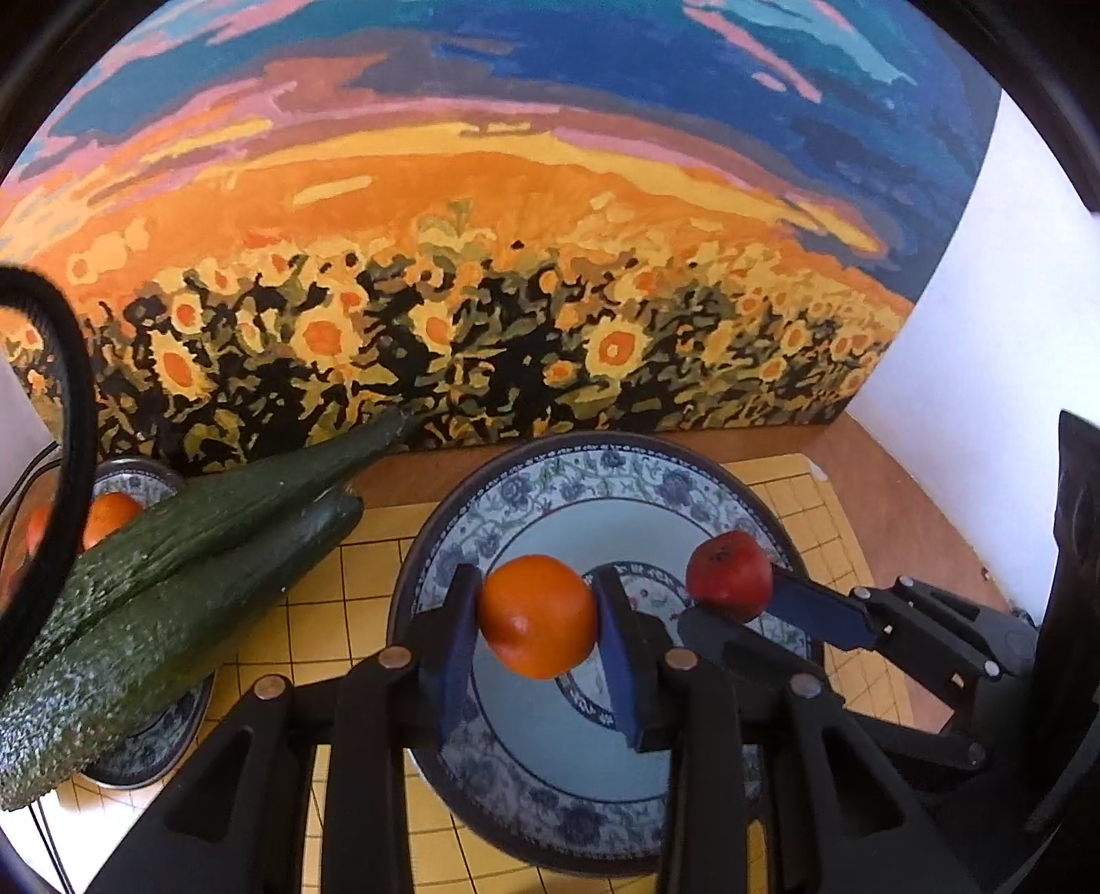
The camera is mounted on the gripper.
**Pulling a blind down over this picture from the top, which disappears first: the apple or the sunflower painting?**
The sunflower painting

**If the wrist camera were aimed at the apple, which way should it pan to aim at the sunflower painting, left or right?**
Left

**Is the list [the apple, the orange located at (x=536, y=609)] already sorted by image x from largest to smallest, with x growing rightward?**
Yes

